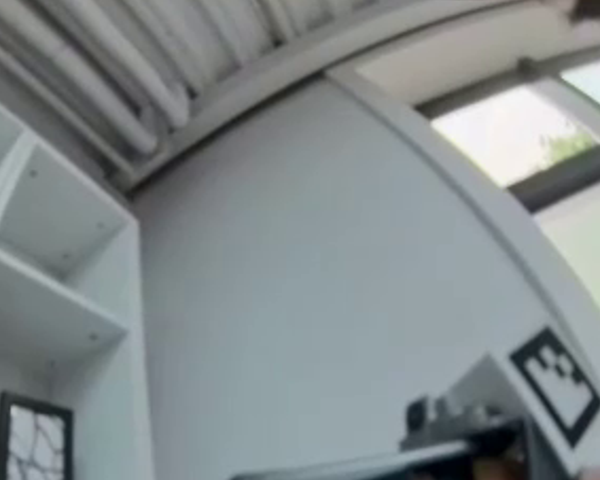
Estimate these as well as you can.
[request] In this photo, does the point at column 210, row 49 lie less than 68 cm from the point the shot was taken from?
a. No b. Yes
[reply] a. No
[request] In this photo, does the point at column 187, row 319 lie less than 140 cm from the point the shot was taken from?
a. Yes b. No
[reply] a. Yes
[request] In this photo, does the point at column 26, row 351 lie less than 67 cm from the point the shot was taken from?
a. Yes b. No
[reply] a. Yes
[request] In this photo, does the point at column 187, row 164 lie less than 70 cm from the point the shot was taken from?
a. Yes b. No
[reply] b. No
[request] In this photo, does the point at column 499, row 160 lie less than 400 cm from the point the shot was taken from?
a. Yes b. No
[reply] a. Yes
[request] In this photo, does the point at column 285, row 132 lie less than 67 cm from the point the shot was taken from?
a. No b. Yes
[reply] a. No
